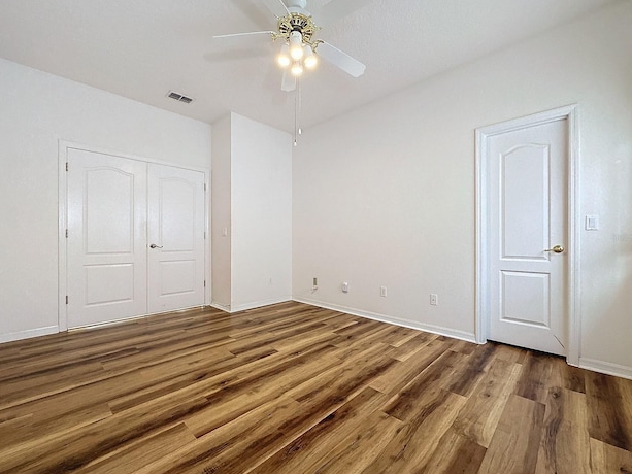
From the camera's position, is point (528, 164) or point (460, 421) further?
point (528, 164)

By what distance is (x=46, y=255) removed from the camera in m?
3.20

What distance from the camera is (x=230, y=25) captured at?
7.85ft

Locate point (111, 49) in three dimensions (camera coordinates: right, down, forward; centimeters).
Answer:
(-202, -185, 276)

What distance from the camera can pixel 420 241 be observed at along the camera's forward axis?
130 inches

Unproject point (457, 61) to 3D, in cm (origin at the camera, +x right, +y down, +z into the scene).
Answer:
(150, -186, 288)

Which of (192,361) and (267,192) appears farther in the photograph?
(267,192)

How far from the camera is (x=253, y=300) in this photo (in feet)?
14.5

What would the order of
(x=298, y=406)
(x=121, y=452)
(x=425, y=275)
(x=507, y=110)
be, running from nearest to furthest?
(x=121, y=452) < (x=298, y=406) < (x=507, y=110) < (x=425, y=275)

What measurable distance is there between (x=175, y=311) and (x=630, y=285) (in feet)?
16.6

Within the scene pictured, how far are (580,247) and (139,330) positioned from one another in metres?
4.61

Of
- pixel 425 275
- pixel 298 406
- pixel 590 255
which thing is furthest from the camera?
pixel 425 275

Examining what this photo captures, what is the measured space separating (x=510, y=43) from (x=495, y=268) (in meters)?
2.21

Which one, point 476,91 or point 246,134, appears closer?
point 476,91

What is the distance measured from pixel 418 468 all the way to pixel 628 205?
8.24 feet

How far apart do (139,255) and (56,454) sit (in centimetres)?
286

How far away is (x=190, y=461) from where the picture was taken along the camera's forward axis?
4.45ft

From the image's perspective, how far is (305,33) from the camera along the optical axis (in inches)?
84.4

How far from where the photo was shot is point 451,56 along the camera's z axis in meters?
2.79

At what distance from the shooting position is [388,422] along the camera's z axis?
1.63 m

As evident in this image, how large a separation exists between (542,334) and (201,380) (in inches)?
121

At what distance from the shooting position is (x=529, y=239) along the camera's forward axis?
2.64 m

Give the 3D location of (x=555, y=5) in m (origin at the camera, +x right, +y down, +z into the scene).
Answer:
(1.93, -1.86, 2.17)
